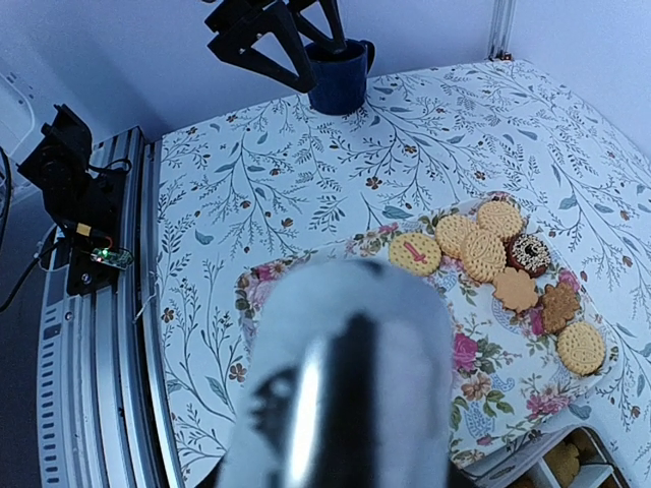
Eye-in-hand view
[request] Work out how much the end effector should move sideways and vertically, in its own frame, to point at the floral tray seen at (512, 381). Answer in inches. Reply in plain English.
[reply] Aligning the claw with the floral tray seen at (512, 381) in gripper coordinates takes 5.7 in right and 4.4 in down.
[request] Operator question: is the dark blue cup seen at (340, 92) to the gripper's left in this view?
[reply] no
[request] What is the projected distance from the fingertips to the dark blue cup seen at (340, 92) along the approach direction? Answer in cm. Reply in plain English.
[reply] Moving straight along its axis, the tool tip reaches the level of the dark blue cup seen at (340, 92) after 40.5 cm.
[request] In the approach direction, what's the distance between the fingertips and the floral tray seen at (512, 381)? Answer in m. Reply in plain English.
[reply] Counting only the direction the gripper points, the floral tray seen at (512, 381) is ahead of the jaw tips by 0.100 m.
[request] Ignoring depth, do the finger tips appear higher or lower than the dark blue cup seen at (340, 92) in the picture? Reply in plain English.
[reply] In the picture, the finger tips appear lower than the dark blue cup seen at (340, 92).
